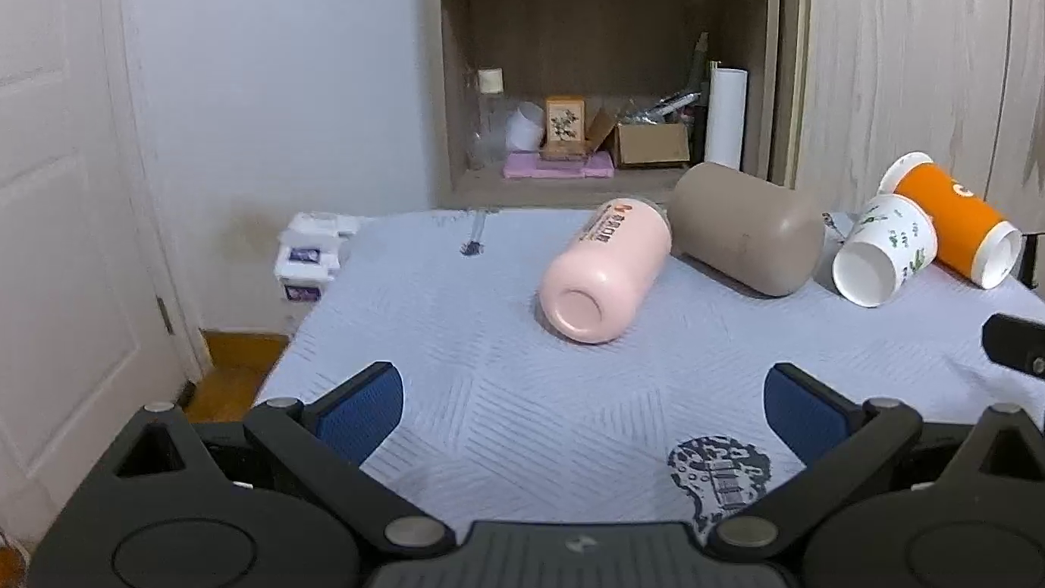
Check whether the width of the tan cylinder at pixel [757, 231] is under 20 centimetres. yes
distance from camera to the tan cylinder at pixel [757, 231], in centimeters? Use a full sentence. As far as I can tell, the tan cylinder at pixel [757, 231] is 36.4 centimetres from the camera.
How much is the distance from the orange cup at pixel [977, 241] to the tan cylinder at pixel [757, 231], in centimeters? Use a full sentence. The orange cup at pixel [977, 241] and the tan cylinder at pixel [757, 231] sit about 21.0 centimetres from each other.
